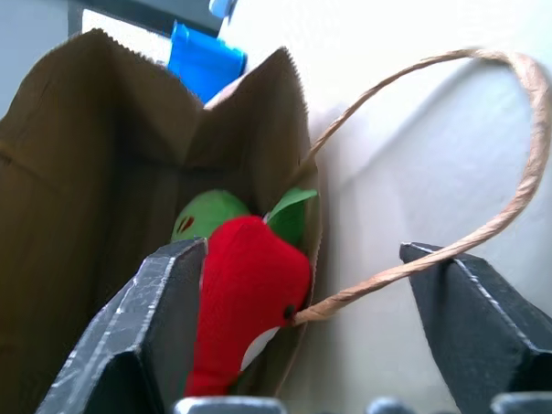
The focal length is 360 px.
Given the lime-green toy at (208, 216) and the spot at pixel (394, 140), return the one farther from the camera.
The lime-green toy at (208, 216) sits farther back.

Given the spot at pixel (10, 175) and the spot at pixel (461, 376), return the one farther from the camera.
The spot at pixel (10, 175) sits farther back.

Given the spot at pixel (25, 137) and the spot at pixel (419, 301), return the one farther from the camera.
The spot at pixel (25, 137) sits farther back.

